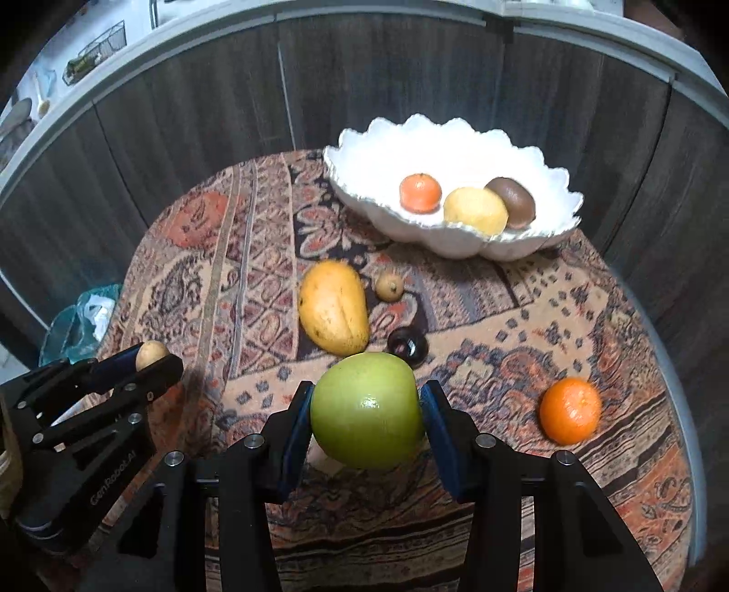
Of the dark plum at pixel 408,347 and the green apple at pixel 367,417, the more distant from the viewpoint is the dark plum.
The width of the small brown fruit at pixel 389,286 is 24 mm.
Comparing the kiwi at pixel 512,201 with the mango at pixel 333,308, the object at greater depth is the kiwi.
Out of the tangerine at pixel 420,192 and the white bowl at pixel 364,150, the one further from the camera is the white bowl.
Comparing the orange at pixel 570,410 and the lemon at pixel 474,211, the more distant object is the lemon.
